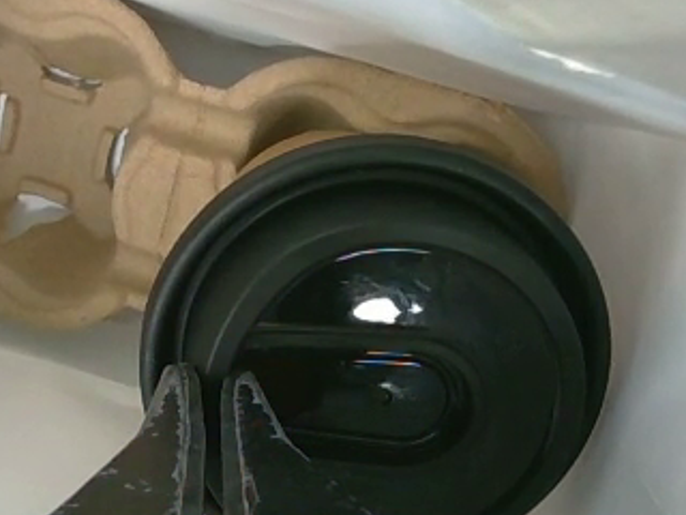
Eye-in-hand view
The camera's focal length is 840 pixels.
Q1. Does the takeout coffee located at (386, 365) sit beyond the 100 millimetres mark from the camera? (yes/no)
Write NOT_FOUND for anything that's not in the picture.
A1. Yes.

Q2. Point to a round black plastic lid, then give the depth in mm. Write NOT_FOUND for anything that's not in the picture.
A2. (472, 312), 153 millimetres

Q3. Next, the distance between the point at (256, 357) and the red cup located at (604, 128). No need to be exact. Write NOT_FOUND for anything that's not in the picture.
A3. NOT_FOUND

